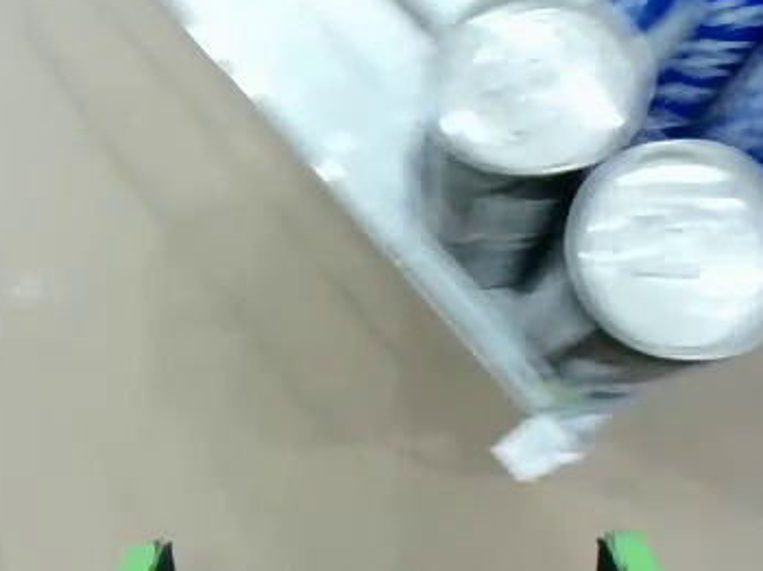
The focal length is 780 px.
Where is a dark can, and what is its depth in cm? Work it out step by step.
Pixel: (543, 75)
Opposite edges: (436, 65), (583, 175)
Apparent size = sqrt((583 - 436)**2 + (175 - 65)**2) = 184 px
Real size ~ 4.3 cm
Distance from the camera = focal length * real size / apparent size = 780 * 4.3 / 184 = 18.2 cm
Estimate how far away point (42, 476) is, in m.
0.29
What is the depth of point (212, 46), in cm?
31.8
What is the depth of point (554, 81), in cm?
17.8
